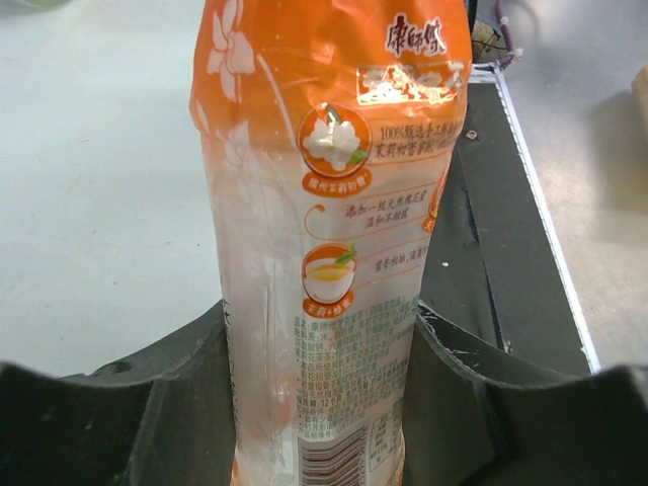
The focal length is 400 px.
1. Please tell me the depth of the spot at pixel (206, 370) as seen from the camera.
It's about 8.8 cm away.
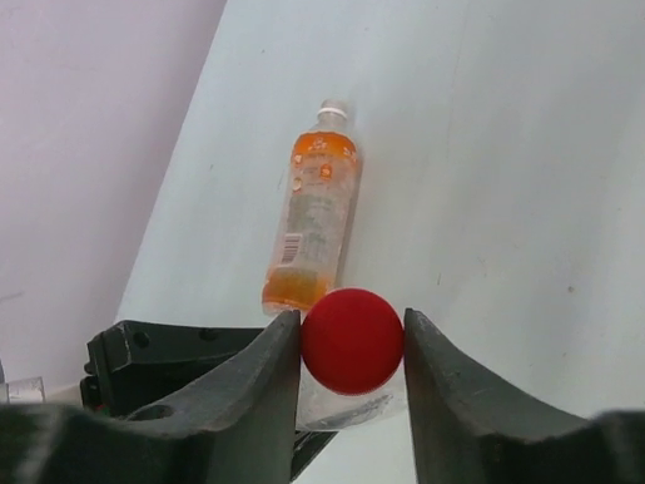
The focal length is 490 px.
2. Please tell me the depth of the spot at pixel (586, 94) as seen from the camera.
It's about 37.5 cm away.
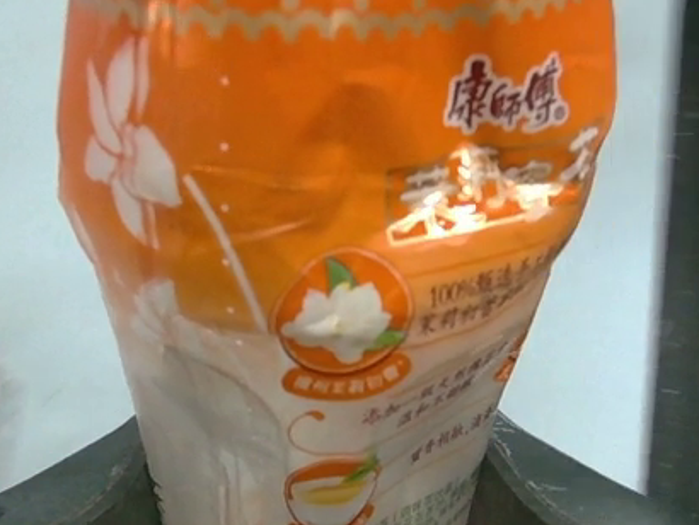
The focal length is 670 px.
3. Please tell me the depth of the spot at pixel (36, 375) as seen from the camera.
It's about 33.8 cm away.
